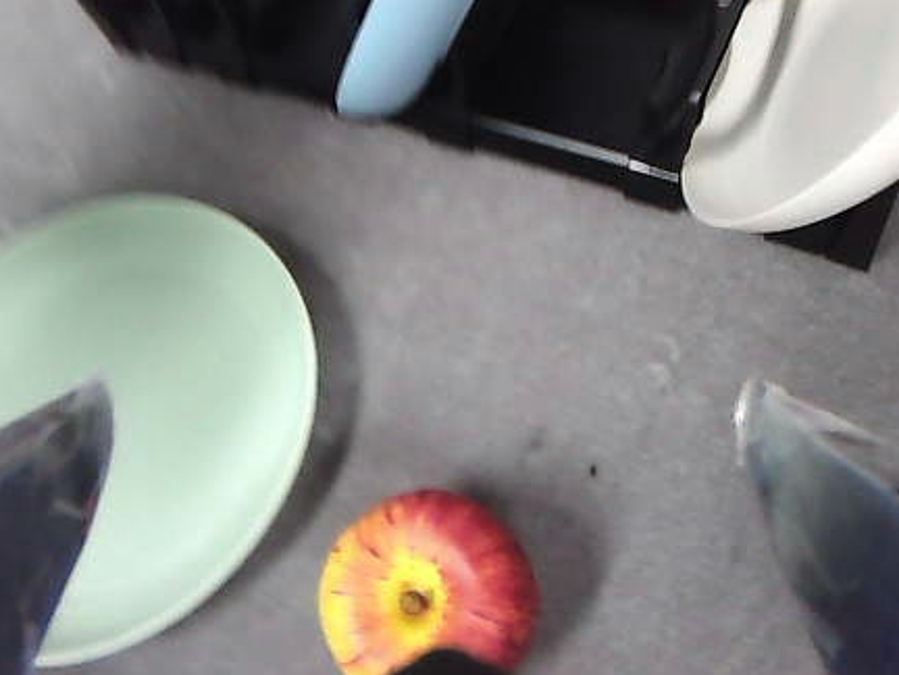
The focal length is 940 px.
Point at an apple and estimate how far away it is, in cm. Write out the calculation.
Location: (425, 573)
Edge pixels: (319, 603), (531, 569)
Size in pixels = √((531 - 319)² + (603 - 569)²) = 215 px
Real size ≈ 6.9 cm
Distance from the camera = focal length · real size / size in pixels = 940 · 6.9 / 215 = 30.2 cm
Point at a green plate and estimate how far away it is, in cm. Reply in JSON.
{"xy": [148, 292], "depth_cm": 43.4}
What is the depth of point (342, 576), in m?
0.303
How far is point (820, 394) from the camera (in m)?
0.359
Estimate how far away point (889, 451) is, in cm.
11.1
